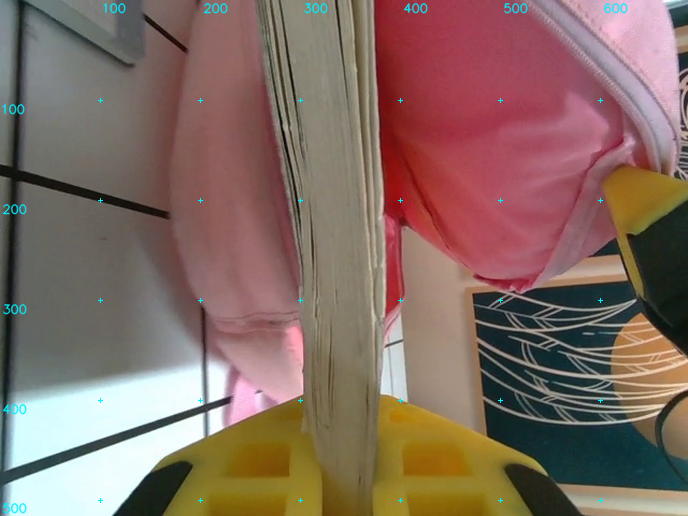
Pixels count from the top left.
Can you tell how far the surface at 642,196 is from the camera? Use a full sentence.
Seen from the camera, the surface at 642,196 lies at a depth of 20.0 centimeters.
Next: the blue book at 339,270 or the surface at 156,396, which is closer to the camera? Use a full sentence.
In the depth comparison of the blue book at 339,270 and the surface at 156,396, the closer one is the blue book at 339,270.
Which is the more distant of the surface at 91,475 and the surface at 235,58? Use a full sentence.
Ranking the surface at 91,475 and the surface at 235,58 by depth, the farther comes out as the surface at 235,58.
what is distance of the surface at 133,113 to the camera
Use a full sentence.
The distance from the camera to the surface at 133,113 is 19.9 centimeters.
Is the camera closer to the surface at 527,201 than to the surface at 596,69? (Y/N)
N
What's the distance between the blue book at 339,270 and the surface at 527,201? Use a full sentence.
The distance separating the blue book at 339,270 and the surface at 527,201 is roughly 21.3 centimeters.
